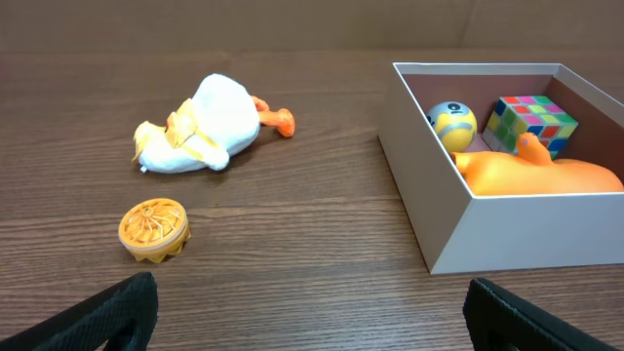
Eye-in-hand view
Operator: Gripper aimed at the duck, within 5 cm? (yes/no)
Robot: no
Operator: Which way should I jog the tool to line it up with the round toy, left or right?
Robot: left
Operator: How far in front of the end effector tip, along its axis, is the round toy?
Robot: approximately 13.4 cm
